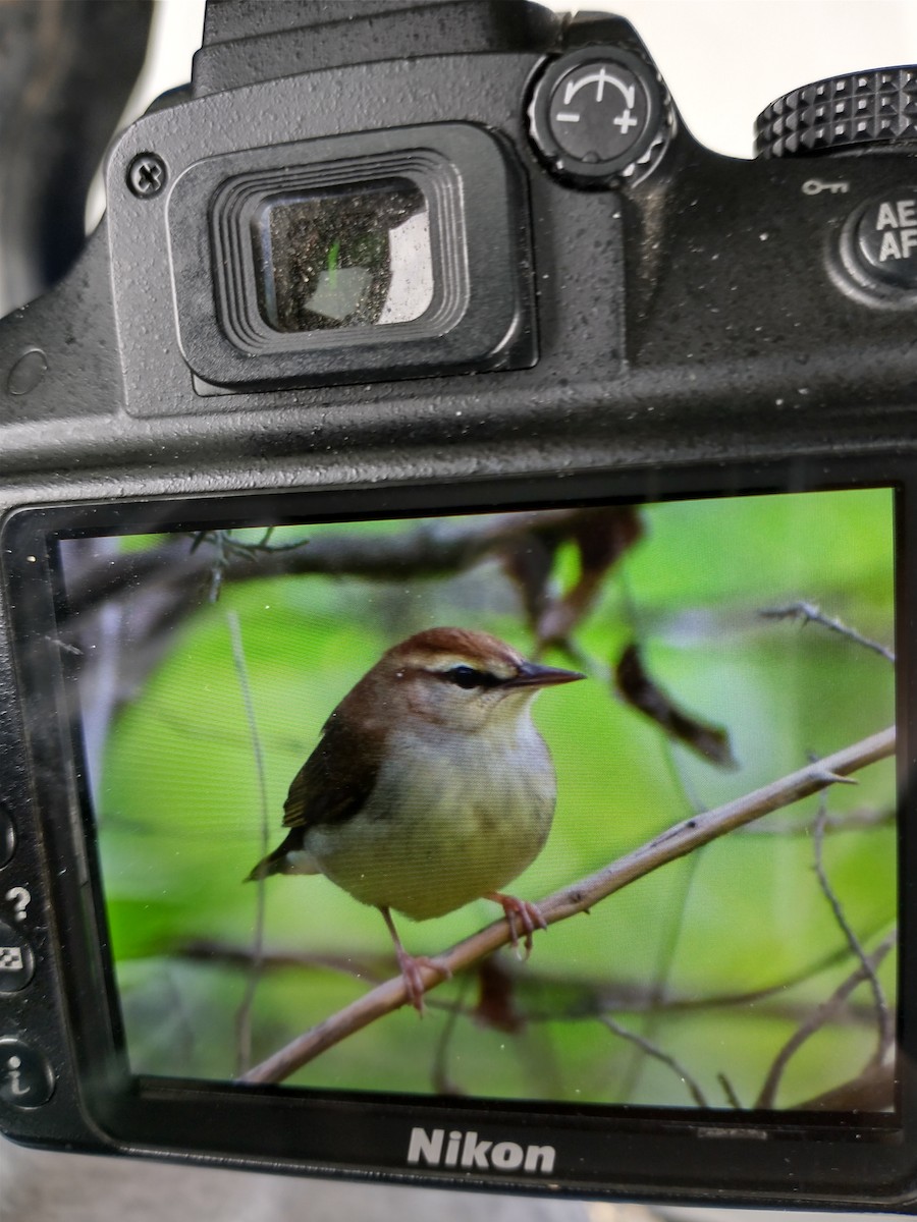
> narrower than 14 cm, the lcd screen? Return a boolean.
true
